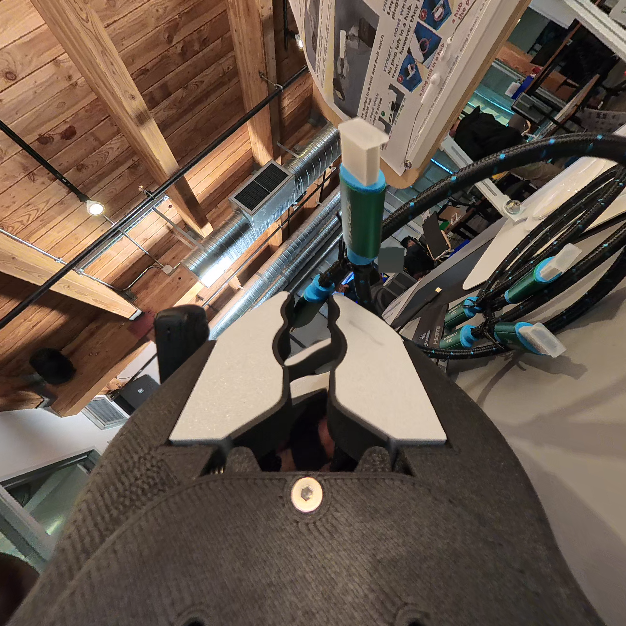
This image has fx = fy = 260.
### Does the wooden ceiling near x=101, y=101 sit beyond the 4 m mark from the camera? (Y/N)
N

### Tell me which of the point at x=47, y=440 and the point at x=283, y=222 sits nearer to the lens. Tell me briefly.
Closer: the point at x=47, y=440

### Does the point at x=85, y=424 sit beyond the 2 m mark from the camera? (Y/N)
Y

